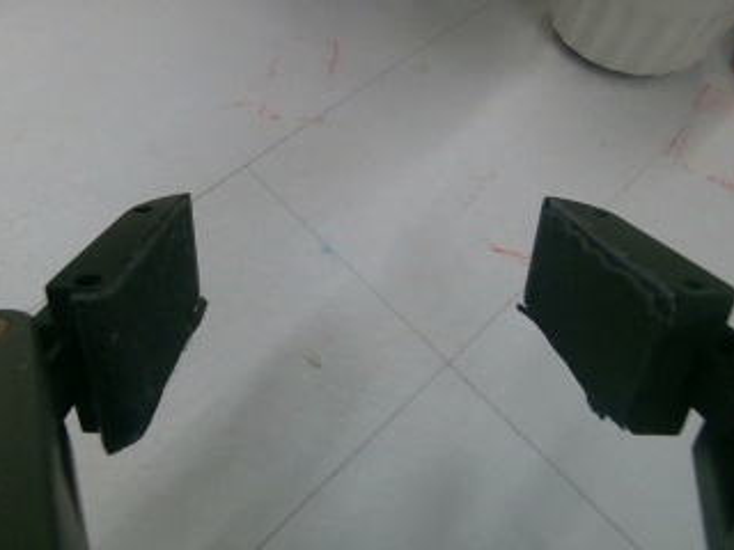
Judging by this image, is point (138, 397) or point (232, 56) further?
point (232, 56)

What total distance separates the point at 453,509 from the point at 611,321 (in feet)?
0.22

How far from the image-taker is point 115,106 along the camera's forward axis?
17.6cm

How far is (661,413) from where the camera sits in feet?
0.27

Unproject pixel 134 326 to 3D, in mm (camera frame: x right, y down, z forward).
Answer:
(-37, 8, 76)

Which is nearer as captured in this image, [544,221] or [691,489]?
[544,221]

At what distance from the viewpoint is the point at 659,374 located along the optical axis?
0.08m

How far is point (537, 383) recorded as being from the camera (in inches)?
5.55

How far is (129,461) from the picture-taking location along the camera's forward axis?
12.3 cm

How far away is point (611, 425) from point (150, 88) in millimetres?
188

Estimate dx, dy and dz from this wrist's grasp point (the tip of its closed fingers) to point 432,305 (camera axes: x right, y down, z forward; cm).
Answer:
(2.2, 1.4, 4.2)

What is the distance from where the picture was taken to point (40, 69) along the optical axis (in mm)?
182

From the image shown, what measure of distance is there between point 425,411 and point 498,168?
0.09m

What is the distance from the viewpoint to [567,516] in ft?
0.41

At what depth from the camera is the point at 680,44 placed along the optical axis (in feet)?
0.58

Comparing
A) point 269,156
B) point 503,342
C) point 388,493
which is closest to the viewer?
point 388,493

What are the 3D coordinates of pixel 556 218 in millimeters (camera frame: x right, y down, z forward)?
(37, -11, 102)

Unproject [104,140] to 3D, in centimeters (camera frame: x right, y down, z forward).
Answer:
(-9.3, -4.7, 16.8)

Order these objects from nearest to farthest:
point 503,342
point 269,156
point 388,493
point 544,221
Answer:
point 544,221
point 388,493
point 503,342
point 269,156

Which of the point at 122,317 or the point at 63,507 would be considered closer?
the point at 63,507

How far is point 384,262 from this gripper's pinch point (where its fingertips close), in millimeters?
48

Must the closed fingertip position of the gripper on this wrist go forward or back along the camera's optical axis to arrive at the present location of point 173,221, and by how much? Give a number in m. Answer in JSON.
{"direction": "back", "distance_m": 0.018}

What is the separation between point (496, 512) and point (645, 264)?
7.5 centimetres

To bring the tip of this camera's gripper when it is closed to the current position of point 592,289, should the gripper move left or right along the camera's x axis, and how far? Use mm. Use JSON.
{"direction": "right", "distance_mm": 43}

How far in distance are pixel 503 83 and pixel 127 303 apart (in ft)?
0.55

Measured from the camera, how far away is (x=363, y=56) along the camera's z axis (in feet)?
0.64
